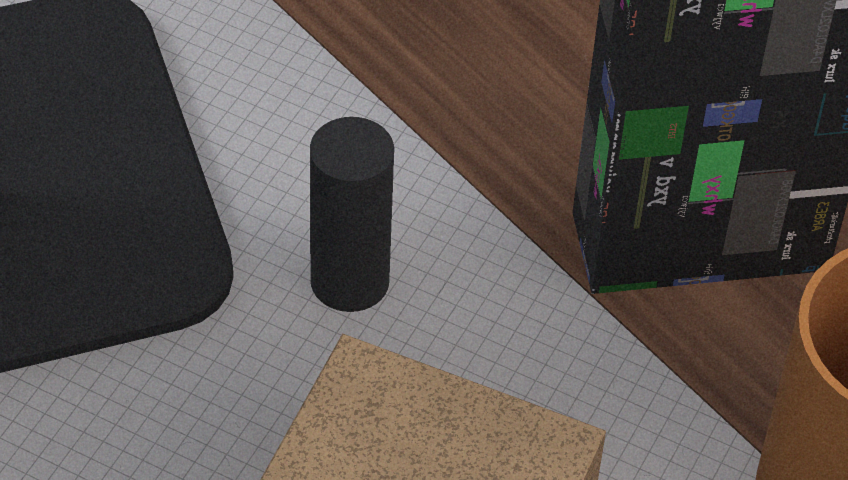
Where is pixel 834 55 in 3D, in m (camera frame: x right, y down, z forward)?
(0.136, -0.061, 0.806)

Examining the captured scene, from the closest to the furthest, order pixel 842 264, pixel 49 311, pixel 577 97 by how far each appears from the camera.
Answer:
pixel 842 264
pixel 49 311
pixel 577 97

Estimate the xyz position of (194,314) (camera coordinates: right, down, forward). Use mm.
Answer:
(-82, 27, 873)

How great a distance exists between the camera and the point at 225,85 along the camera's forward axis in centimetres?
95.3

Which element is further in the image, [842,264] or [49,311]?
[49,311]

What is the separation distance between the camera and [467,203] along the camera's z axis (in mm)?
920

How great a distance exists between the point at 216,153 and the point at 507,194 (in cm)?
11.3

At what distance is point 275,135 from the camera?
0.937 meters

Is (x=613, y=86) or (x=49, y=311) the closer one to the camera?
(x=613, y=86)

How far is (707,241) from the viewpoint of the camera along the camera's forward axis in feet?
2.877

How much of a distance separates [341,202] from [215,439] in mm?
95

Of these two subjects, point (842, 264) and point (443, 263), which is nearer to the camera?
point (842, 264)

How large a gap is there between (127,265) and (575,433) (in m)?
0.188

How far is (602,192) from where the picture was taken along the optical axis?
2.799ft

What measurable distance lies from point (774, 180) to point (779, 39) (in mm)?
74

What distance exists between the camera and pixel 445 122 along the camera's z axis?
94.3 cm

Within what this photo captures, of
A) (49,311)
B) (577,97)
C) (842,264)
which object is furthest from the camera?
(577,97)

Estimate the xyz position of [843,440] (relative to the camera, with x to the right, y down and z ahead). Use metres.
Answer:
(0.131, 0.063, 0.761)

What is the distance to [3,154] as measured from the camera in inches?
35.97

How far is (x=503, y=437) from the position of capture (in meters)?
0.795

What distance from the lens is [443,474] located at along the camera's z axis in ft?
2.576

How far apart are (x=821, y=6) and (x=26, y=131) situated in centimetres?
31.2

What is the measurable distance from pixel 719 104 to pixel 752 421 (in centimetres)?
11.9
